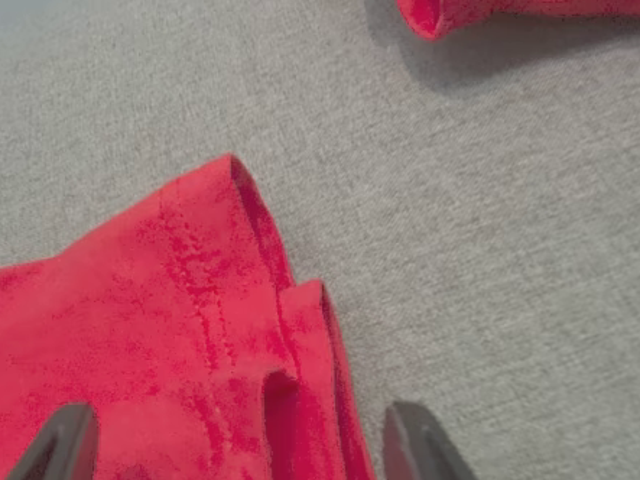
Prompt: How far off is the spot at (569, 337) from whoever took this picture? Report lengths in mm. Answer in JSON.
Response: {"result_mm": 135}

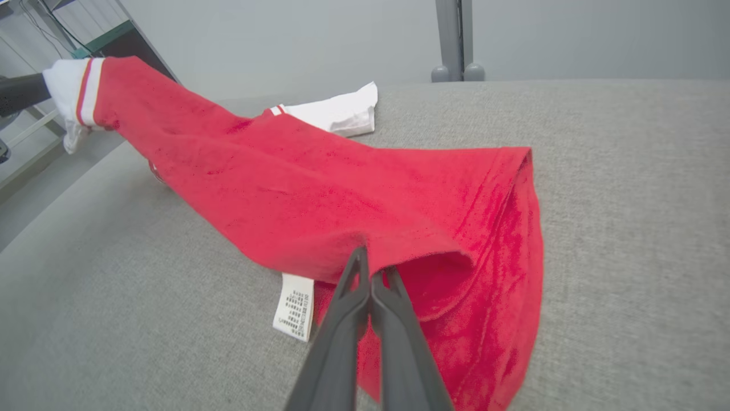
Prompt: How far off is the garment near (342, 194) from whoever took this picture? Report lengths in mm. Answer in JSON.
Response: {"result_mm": 163}

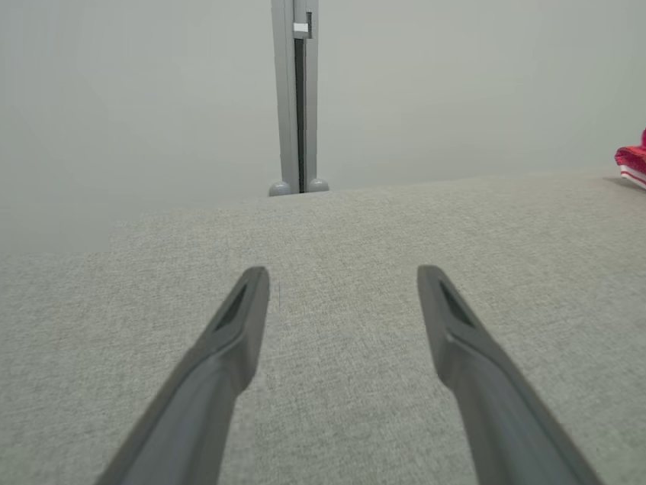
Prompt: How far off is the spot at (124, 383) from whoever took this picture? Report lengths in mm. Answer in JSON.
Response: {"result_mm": 161}

